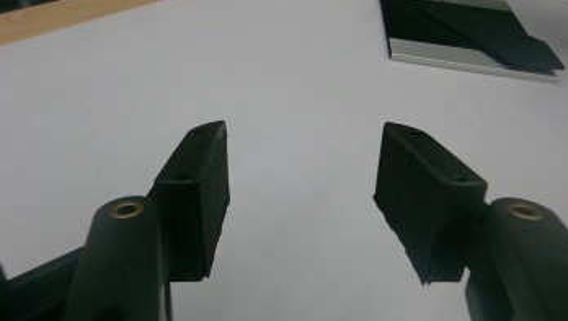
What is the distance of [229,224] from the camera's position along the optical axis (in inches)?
8.08

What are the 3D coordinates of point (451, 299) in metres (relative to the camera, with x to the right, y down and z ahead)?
(0.090, 0.075, 0.189)

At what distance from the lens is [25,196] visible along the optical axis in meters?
0.203

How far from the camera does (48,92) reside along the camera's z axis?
0.264m

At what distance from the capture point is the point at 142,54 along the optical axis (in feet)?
1.004

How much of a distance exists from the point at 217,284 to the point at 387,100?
202 millimetres

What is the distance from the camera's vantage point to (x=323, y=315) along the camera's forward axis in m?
0.177

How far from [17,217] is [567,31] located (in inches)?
21.93

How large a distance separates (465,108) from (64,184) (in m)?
0.305

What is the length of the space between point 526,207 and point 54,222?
217mm

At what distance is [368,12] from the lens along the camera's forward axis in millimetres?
395

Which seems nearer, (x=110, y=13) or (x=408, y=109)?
(x=408, y=109)

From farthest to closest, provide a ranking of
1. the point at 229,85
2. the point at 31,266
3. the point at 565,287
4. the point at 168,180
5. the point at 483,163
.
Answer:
the point at 229,85 → the point at 483,163 → the point at 31,266 → the point at 168,180 → the point at 565,287

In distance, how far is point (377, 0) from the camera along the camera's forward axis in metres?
0.417

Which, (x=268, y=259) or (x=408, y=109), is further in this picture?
(x=408, y=109)

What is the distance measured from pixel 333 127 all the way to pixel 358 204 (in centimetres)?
6.9

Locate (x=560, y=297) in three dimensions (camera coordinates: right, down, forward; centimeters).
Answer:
(4.2, 2.1, 5.3)

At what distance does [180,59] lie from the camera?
0.306 m

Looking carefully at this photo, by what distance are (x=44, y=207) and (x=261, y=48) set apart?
21.8 centimetres

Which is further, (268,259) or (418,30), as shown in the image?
(418,30)

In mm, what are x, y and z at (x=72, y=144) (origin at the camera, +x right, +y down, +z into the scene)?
(-141, -11, 233)

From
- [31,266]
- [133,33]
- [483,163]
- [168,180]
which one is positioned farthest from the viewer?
[133,33]

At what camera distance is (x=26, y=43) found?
30.2 centimetres
